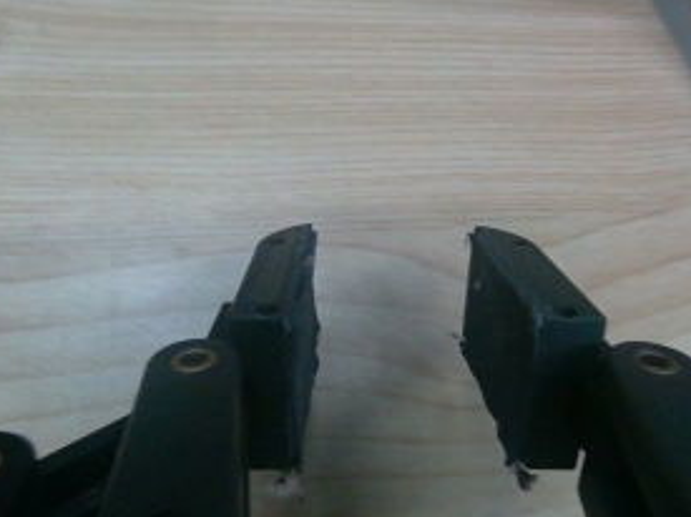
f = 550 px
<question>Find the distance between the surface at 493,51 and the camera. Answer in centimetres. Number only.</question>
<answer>16</answer>
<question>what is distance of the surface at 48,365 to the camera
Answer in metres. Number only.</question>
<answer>0.11</answer>
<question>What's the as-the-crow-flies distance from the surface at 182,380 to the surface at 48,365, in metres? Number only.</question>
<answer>0.06</answer>
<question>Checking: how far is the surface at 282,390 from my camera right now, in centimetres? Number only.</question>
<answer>8</answer>
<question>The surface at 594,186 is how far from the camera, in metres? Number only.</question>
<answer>0.14</answer>
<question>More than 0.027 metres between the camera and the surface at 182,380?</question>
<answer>yes</answer>
